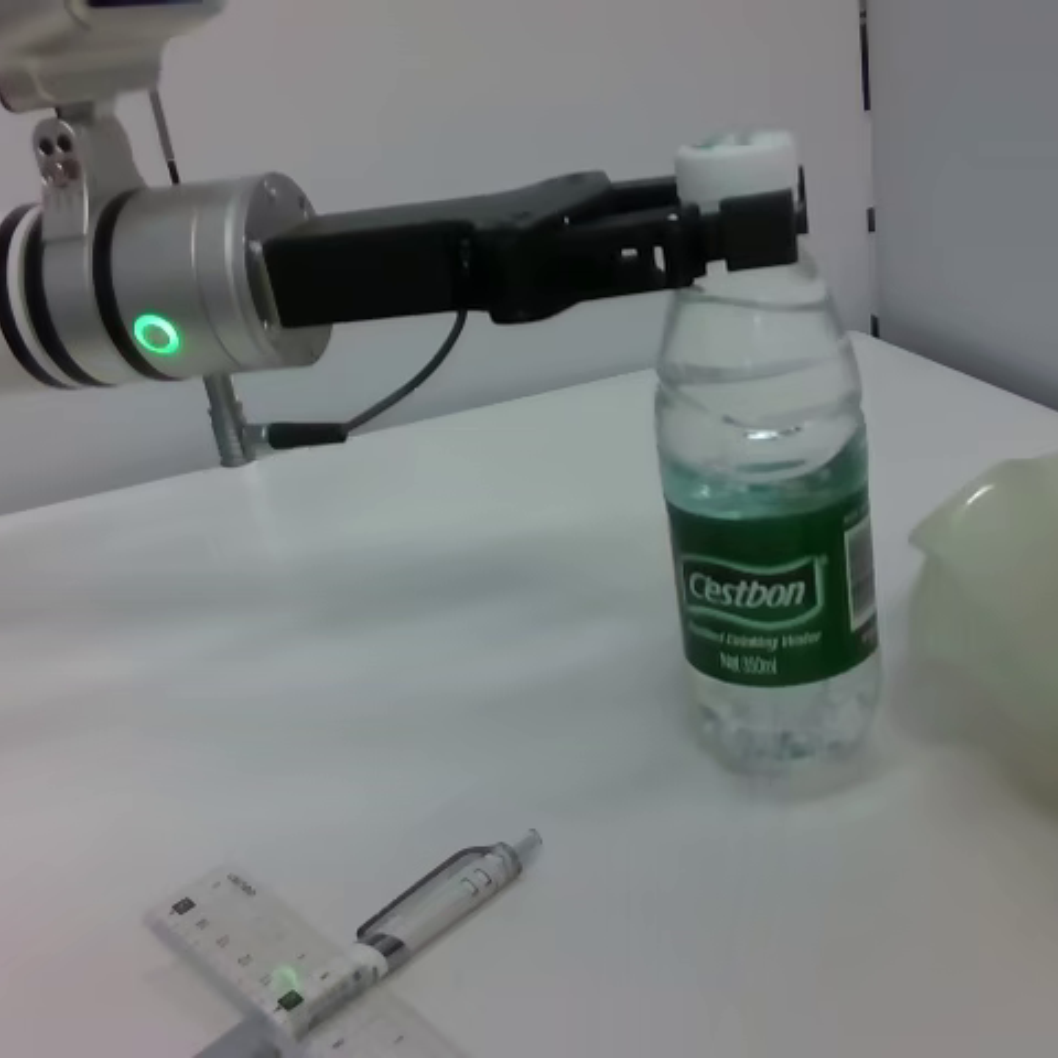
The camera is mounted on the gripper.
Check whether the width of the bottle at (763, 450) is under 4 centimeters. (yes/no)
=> no
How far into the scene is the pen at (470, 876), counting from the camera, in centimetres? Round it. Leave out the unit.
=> 38
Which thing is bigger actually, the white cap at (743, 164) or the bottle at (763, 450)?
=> bottle
